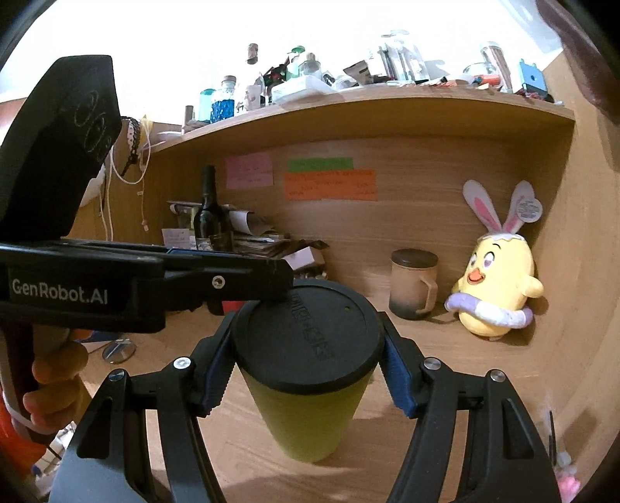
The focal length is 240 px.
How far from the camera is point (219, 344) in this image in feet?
0.29

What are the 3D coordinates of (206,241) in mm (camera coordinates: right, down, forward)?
(-183, -30, 416)

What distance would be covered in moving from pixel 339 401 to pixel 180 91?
2.807ft

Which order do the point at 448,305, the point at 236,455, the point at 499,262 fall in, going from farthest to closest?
the point at 448,305 → the point at 499,262 → the point at 236,455

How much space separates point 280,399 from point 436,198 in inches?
18.12

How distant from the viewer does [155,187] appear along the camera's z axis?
46.8 centimetres

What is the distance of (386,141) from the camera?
0.42 metres

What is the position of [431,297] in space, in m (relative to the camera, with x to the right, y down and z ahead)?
(0.208, 0.066, 0.351)

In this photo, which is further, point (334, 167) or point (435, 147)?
point (334, 167)

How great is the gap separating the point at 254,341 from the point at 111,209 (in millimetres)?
490

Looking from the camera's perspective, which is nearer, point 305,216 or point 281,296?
point 281,296

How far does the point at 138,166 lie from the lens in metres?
0.41

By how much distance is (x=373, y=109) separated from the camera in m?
0.26

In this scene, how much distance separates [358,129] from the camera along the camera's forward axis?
0.37 metres

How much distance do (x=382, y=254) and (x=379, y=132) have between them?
0.25 m

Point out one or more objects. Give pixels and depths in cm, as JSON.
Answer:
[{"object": "lime-green tumbler", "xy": [306, 422], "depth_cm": 9.1}, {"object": "black lid", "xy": [306, 337], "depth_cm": 9.4}, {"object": "wooden desk", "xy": [381, 445], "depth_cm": 17.8}]

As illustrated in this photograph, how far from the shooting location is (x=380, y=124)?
0.33m

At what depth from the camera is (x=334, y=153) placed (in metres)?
0.47
